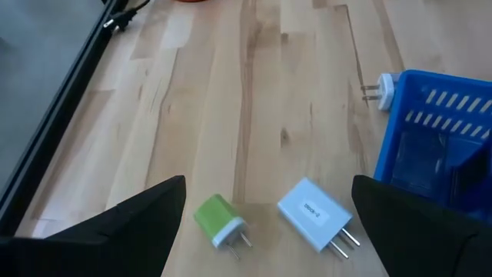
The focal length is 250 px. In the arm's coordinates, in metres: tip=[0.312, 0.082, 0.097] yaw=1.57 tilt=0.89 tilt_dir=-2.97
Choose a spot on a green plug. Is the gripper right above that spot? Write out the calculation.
Green plug: at (219, 220)
Spot straight below the gripper: (289, 230)
Error right in the picture ≈ -0.052 m
Error up in the picture ≈ 0.005 m
Picture right, in the arm's axes = (cos(yaw), sin(yaw)) = (cos(1.57), sin(1.57)) = (0.001, 1.000)
Picture up, in the arm's axes = (-sin(yaw), cos(yaw)) = (-1.000, 0.001)
Move = error right * picture right + error up * picture up = -0.052 * (0.001, 1.000) + 0.005 * (-1.000, 0.001) = (-0.005, -0.052) m
New position = tip + move = (0.312, 0.082) + (-0.005, -0.052) = (0.307, 0.030) m
Distance to move = sqrt((-0.005)^2 + (-0.052)^2) = 0.052 m
Lined up (within 0.02 m)? 0.052 >= 0.02, so no
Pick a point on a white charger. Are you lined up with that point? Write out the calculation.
White charger: at (313, 211)
Spot straight below the gripper: (289, 230)
Error right in the picture ≈ 0.021 m
Error up in the picture ≈ 0.009 m
Picture right, in the arm's axes = (cos(yaw), sin(yaw)) = (cos(1.57), sin(1.57)) = (0.001, 1.000)
Picture up, in the arm's axes = (-sin(yaw), cos(yaw)) = (-1.000, 0.001)
Move = error right * picture right + error up * picture up = 0.021 * (0.001, 1.000) + 0.009 * (-1.000, 0.001) = (-0.009, 0.021) m
New position = tip + move = (0.312, 0.082) + (-0.009, 0.021) = (0.303, 0.103) m
Distance to move = sqrt((-0.009)^2 + 0.021^2) = 0.023 m
Lined up (within 0.02 m)? 0.023 >= 0.02, so no
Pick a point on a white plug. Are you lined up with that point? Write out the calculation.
White plug: at (385, 88)
Spot straight below the gripper: (289, 230)
Error right in the picture ≈ 0.098 m
Error up in the picture ≈ 0.115 m
Picture right, in the arm's axes = (cos(yaw), sin(yaw)) = (cos(1.57), sin(1.57)) = (0.001, 1.000)
Picture up, in the arm's axes = (-sin(yaw), cos(yaw)) = (-1.000, 0.001)
Move = error right * picture right + error up * picture up = 0.098 * (0.001, 1.000) + 0.115 * (-1.000, 0.001) = (-0.115, 0.098) m
New position = tip + move = (0.312, 0.082) + (-0.115, 0.098) = (0.197, 0.180) m
Distance to move = sqrt((-0.115)^2 + 0.098^2) = 0.151 m
Lined up (within 0.02 m)? 0.151 >= 0.02, so no
